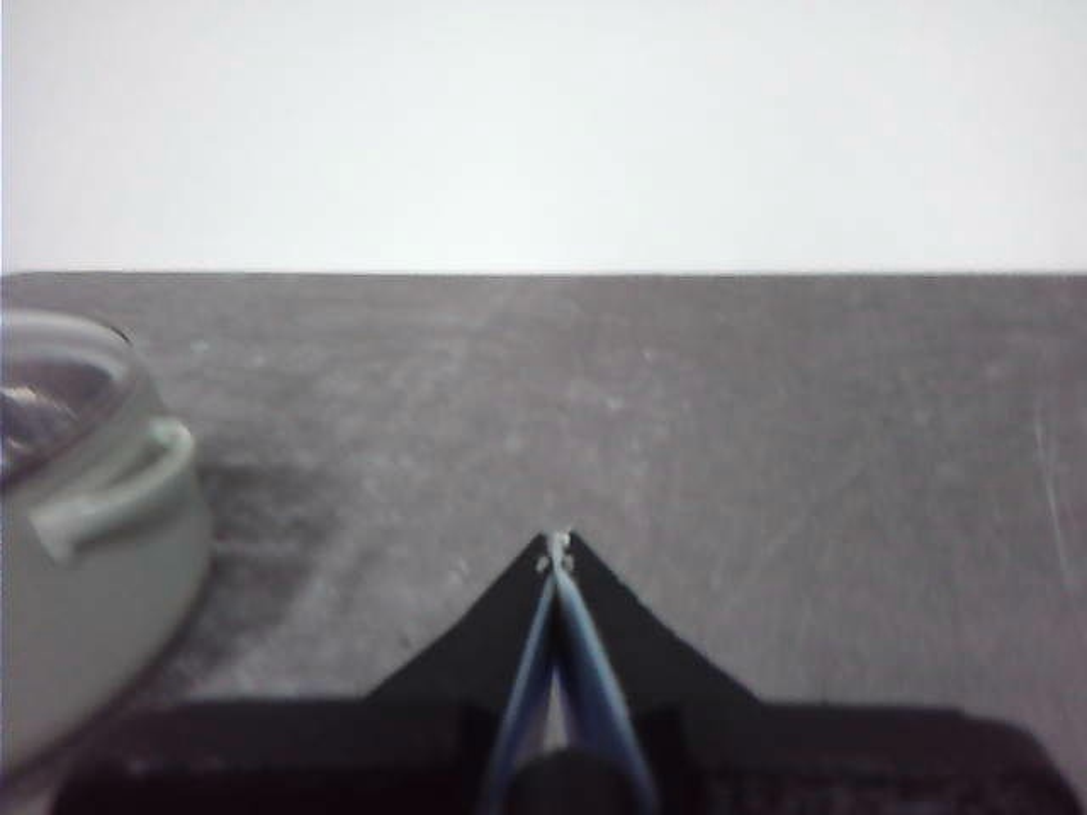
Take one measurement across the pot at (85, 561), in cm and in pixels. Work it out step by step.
True size ≈ 18.9 cm
Edges: (106, 326), (106, 702)
Apparent size = 702 − 326 = 376 px
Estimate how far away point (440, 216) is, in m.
0.82
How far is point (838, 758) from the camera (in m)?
0.05
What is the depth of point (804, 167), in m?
0.72
